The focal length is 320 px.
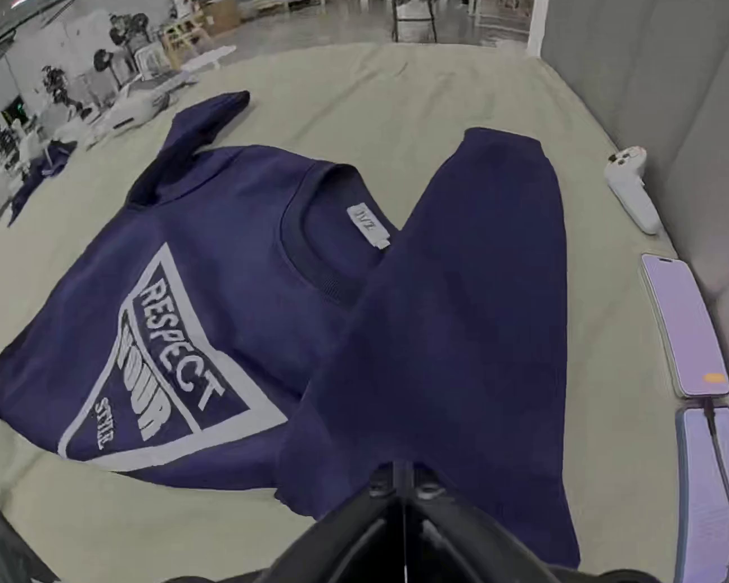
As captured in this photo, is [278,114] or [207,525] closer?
[207,525]

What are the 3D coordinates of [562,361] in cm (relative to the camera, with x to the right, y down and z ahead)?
(14.5, 4.9, 20.0)

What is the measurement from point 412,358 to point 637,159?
1.193 ft

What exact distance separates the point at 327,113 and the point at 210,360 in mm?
398

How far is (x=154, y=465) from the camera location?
18.3cm

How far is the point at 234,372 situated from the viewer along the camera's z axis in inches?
8.46

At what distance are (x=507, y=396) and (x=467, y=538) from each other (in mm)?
149

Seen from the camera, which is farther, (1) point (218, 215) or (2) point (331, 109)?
(2) point (331, 109)

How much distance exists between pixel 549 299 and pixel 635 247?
0.493ft

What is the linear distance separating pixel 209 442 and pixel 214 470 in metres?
0.019

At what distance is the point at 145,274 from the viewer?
0.283 m

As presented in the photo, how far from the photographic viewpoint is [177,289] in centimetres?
26.1

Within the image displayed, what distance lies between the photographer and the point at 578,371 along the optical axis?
7.72 inches

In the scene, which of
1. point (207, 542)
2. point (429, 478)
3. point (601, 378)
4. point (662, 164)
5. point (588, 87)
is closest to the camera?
point (429, 478)

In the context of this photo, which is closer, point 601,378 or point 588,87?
point 601,378

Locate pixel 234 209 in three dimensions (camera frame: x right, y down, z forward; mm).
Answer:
(-135, -86, 312)

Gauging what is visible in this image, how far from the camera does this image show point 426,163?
0.346 meters

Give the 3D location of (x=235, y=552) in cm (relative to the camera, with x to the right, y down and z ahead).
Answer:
(-9.2, 16.7, 15.3)

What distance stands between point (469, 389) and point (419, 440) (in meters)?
0.046

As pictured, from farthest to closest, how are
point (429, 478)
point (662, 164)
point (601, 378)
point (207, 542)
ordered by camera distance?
point (662, 164) > point (601, 378) > point (207, 542) > point (429, 478)

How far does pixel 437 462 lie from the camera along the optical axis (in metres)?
0.169

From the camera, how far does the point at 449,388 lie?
19.1 centimetres

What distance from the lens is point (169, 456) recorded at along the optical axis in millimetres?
186
